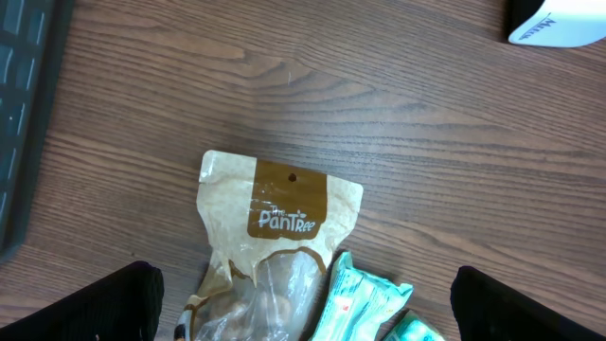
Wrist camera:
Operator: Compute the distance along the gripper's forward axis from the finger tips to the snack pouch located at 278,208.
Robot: approx. 14.2 cm
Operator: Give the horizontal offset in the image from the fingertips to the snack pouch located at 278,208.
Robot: left 2.0 cm
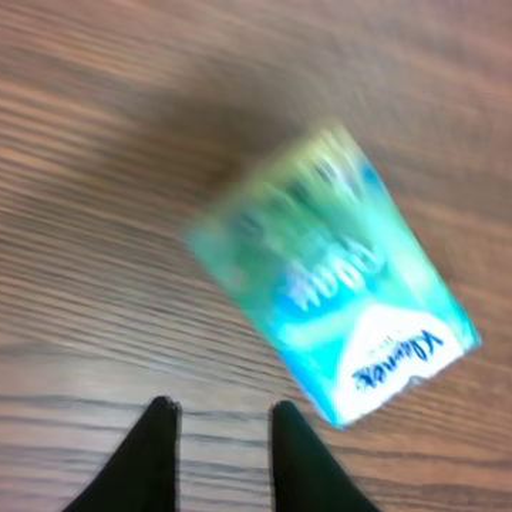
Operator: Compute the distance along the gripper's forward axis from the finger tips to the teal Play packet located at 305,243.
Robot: approx. 3.2 cm
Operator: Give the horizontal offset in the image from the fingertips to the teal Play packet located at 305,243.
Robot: right 1.7 cm
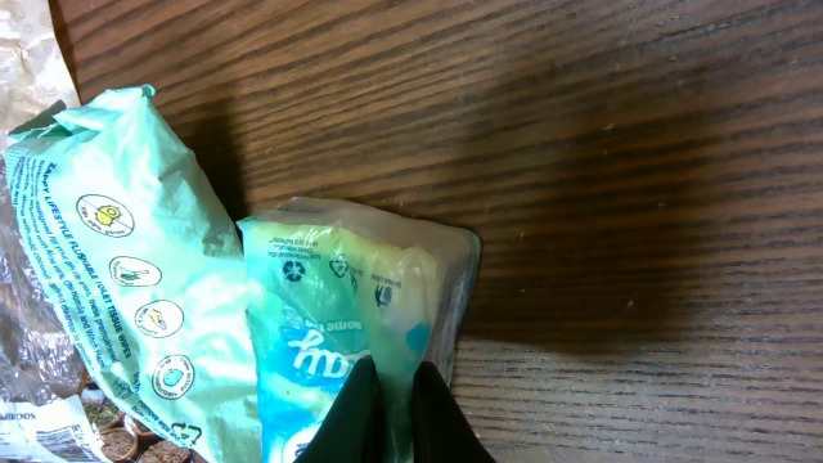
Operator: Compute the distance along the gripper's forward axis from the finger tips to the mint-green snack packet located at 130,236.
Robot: approx. 2.1 cm
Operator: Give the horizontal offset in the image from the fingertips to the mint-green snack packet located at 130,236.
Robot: left 6.9 cm
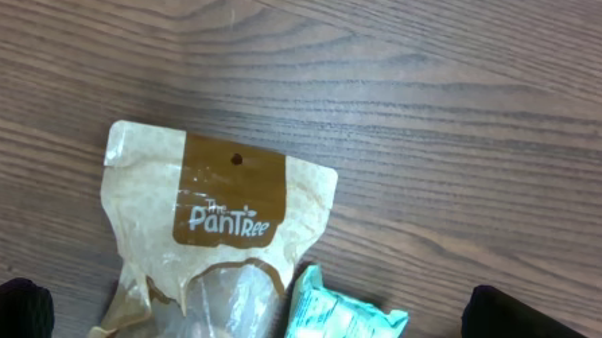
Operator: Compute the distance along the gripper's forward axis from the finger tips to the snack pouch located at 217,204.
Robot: approx. 14.2 cm
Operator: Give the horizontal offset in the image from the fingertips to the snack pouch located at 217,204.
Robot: left 2.0 cm
